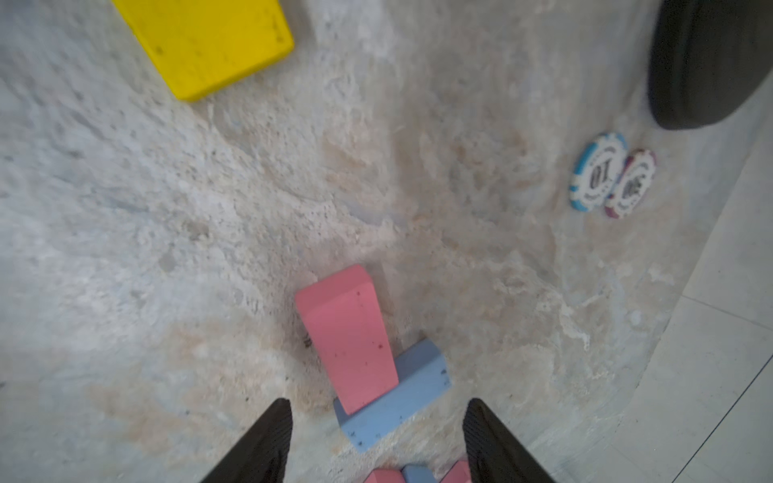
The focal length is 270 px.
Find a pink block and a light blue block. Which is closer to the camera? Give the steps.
Pink block: pixel (347, 334), depth ≈ 10.5 cm
Light blue block: pixel (401, 397), depth ≈ 13.5 cm
Comparison: 10.5 < 13.5
Closer: pink block
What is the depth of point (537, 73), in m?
0.113
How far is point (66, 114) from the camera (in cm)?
6.5
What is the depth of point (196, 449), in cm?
11.5
